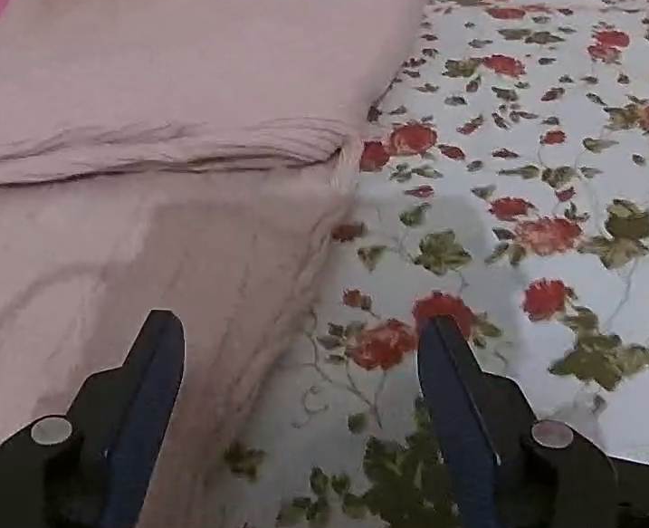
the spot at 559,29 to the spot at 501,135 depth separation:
5.9cm.
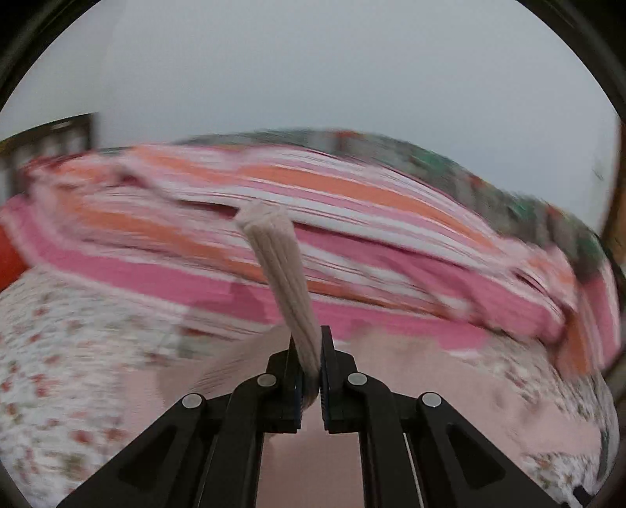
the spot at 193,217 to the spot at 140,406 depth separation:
13.5cm.
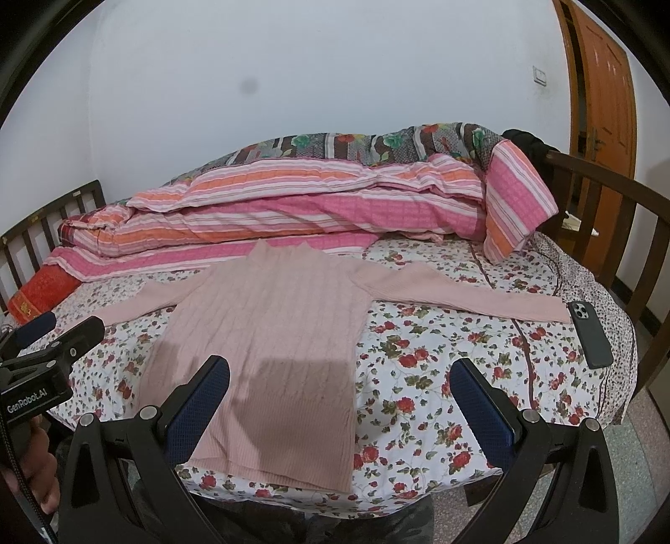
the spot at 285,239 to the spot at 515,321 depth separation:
30.1cm.
